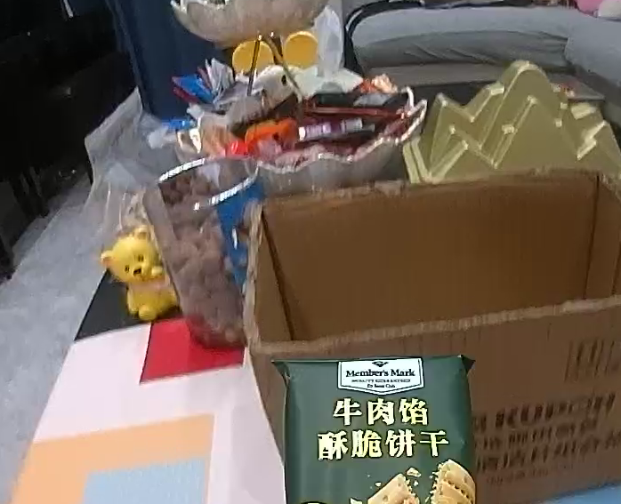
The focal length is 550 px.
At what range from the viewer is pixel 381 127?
21.94 inches

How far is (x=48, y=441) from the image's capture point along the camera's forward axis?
409 mm

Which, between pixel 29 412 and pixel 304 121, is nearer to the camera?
pixel 304 121

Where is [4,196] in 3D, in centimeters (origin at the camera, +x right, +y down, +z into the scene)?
(-110.9, -26.6, 178.0)

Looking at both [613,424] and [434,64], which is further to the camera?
[434,64]

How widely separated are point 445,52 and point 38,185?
1628 mm

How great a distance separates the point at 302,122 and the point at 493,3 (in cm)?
182.5

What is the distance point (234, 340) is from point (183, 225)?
4.47 inches

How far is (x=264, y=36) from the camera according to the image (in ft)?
1.981

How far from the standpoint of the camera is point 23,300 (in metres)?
1.506

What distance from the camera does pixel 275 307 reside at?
0.319 metres

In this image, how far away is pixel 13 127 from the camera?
5.865 feet

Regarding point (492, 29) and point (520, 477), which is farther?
point (492, 29)

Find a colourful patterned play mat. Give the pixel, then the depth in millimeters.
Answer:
[106, 498], 347 millimeters

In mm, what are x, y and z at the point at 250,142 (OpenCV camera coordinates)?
(-64, -116, 567)

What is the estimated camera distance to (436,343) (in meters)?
0.211

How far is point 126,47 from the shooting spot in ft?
8.012
